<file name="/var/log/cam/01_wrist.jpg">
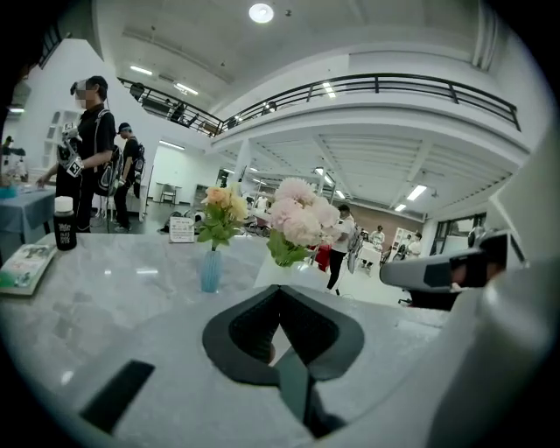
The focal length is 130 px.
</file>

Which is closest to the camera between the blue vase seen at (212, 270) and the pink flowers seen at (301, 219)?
the pink flowers
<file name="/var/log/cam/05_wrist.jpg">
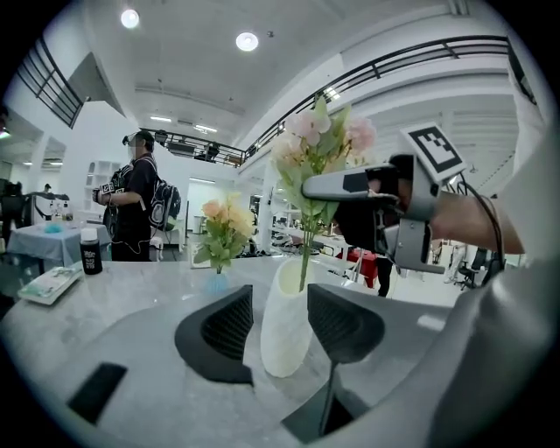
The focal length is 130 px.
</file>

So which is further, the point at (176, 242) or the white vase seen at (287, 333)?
the point at (176, 242)
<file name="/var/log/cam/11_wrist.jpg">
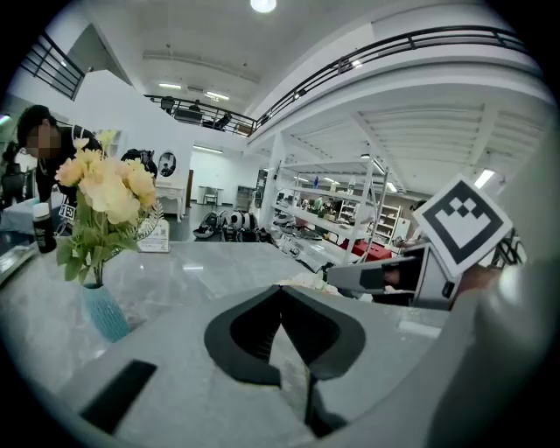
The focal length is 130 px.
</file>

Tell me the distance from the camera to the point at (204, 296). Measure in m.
0.27 meters
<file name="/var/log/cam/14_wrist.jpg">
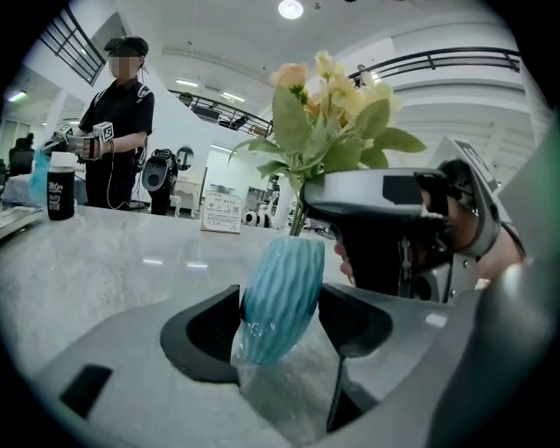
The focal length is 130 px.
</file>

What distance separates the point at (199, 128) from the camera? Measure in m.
2.46 meters
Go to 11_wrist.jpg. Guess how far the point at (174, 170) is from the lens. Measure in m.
2.49 meters
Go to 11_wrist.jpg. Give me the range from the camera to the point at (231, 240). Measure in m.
2.24 meters
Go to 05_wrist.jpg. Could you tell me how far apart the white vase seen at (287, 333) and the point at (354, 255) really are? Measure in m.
2.35 meters
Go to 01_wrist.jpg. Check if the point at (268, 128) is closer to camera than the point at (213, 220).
no
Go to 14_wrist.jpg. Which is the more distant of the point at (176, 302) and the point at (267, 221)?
the point at (267, 221)
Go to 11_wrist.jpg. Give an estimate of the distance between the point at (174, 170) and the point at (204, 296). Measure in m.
3.44 meters
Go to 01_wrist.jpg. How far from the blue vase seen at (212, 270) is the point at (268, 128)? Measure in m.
2.92 meters
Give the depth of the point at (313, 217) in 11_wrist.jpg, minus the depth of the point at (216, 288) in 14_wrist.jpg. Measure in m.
1.88 meters
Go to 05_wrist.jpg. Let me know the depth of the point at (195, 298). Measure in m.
0.32 meters
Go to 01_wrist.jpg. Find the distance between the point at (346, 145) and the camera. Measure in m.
2.44 meters
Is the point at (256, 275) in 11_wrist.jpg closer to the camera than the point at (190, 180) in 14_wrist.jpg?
yes
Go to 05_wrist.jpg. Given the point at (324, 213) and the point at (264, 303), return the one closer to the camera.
the point at (324, 213)
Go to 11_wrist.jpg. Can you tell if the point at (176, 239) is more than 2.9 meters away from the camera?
no
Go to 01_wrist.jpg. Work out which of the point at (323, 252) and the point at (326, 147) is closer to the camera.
the point at (323, 252)
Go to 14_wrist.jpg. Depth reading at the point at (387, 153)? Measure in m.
2.15 meters
